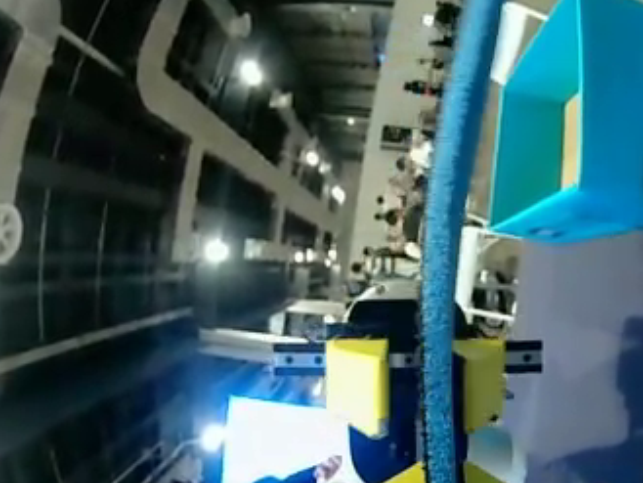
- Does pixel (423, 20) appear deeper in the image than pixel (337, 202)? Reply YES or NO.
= NO
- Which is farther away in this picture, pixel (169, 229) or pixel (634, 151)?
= pixel (169, 229)
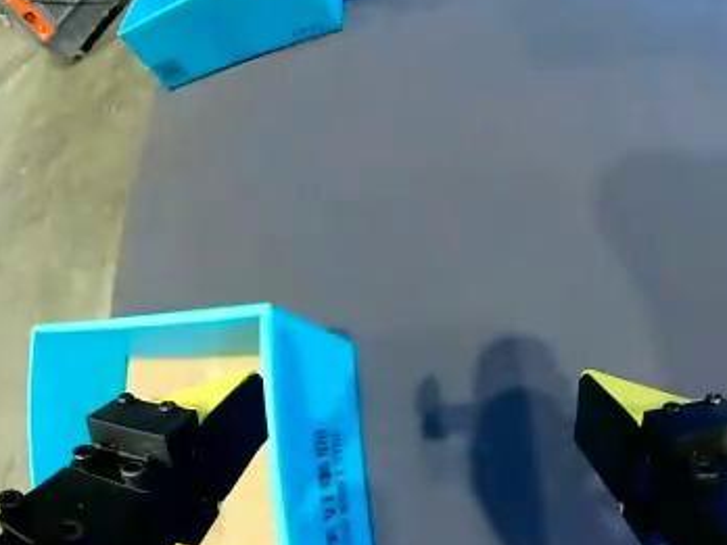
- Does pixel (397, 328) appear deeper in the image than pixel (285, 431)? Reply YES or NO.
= YES
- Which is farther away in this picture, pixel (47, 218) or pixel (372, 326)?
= pixel (47, 218)
